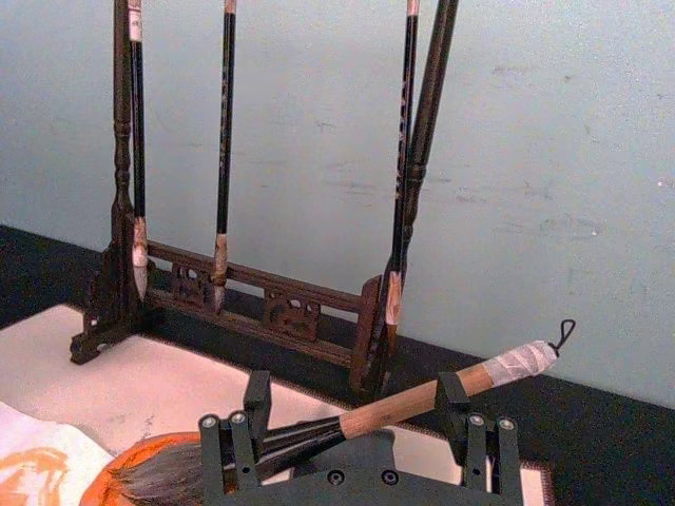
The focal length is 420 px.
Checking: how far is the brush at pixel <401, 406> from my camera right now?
8.7 in
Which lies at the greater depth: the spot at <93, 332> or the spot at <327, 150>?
the spot at <327, 150>
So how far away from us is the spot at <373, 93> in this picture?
16.6 in
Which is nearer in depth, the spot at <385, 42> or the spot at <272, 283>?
the spot at <272, 283>
